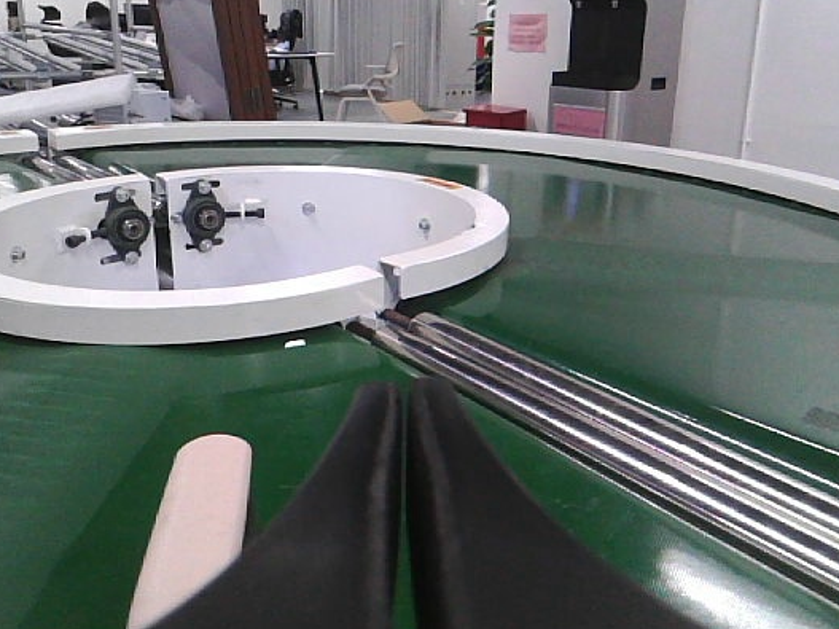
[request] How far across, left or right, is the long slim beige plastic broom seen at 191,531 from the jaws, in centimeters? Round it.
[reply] Close to 8 cm to the left.
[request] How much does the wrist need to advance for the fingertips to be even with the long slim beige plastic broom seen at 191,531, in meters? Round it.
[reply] Looks like 0.16 m.
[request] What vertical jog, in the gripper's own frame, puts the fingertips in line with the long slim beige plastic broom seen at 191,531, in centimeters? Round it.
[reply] Shift 16 cm down.
